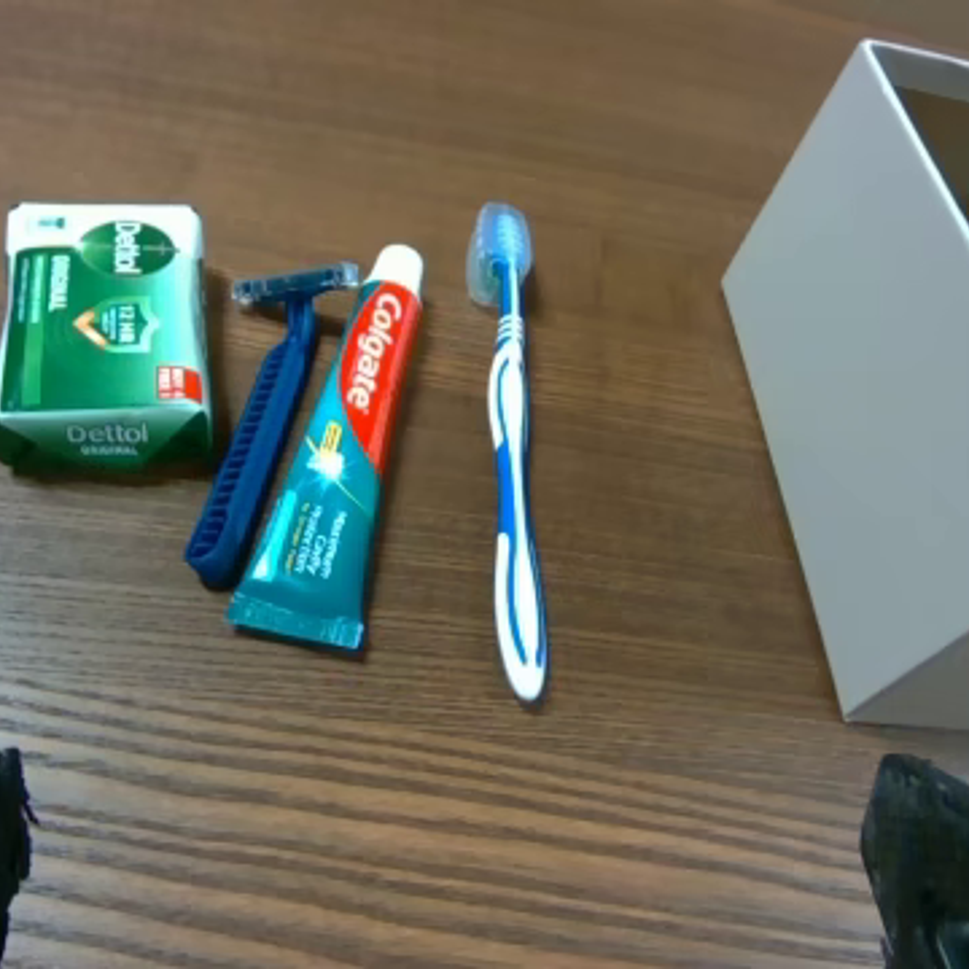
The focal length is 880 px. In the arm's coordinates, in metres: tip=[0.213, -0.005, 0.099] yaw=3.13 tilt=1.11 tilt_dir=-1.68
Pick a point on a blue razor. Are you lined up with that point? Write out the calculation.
Blue razor: at (219, 542)
Where the gripper would land, going straight down: (340, 964)
Gap right in the image ≈ -0.041 m
Gap up in the image ≈ 0.096 m
Image right, in the arm's axes = (cos(yaw), sin(yaw)) = (cos(3.13), sin(3.13)) = (-1.000, 0.012)
Image up, in the arm's axes = (-sin(yaw), cos(yaw)) = (-0.012, -1.000)
Move = gap right · image right + gap up · image up = -0.041 · (-1.000, 0.012) + 0.096 · (-0.012, -1.000) = (0.040, -0.096) m
New position = tip + move = (0.213, -0.005) + (0.040, -0.096) = (0.253, -0.101) m
Length of the move = √(0.040² + (-0.096)²) = 0.104 m
Lined up (within 0.02 m)? 0.104 ≥ 0.02, so no
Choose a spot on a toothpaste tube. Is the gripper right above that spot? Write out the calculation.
Toothpaste tube: at (297, 604)
Where the gripper would land, going straight down: (340, 964)
Gap right in the image ≈ -0.019 m
Gap up in the image ≈ 0.082 m
Image right, in the arm's axes = (cos(yaw), sin(yaw)) = (cos(3.13), sin(3.13)) = (-1.000, 0.012)
Image up, in the arm's axes = (-sin(yaw), cos(yaw)) = (-0.012, -1.000)
Move = gap right · image right + gap up · image up = -0.019 · (-1.000, 0.012) + 0.082 · (-0.012, -1.000) = (0.018, -0.082) m
New position = tip + move = (0.213, -0.005) + (0.018, -0.082) = (0.231, -0.087) m
Length of the move = √(0.018² + (-0.082)²) = 0.084 m
Lined up (within 0.02 m)? 0.084 ≥ 0.02, so no
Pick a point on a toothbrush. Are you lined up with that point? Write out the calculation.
Toothbrush: at (499, 251)
Where the gripper would land, going straight down: (340, 964)
Gap right in the image ≈ 0.035 m
Gap up in the image ≈ 0.219 m
Image right, in the arm's axes = (cos(yaw), sin(yaw)) = (cos(3.13), sin(3.13)) = (-1.000, 0.012)
Image up, in the arm's axes = (-sin(yaw), cos(yaw)) = (-0.012, -1.000)
Move = gap right · image right + gap up · image up = 0.035 · (-1.000, 0.012) + 0.219 · (-0.012, -1.000) = (-0.038, -0.219) m
New position = tip + move = (0.213, -0.005) + (-0.038, -0.219) = (0.175, -0.224) m
Length of the move = √((-0.038)² + (-0.219)²) = 0.222 m
Lined up (within 0.02 m)? 0.222 ≥ 0.02, so no
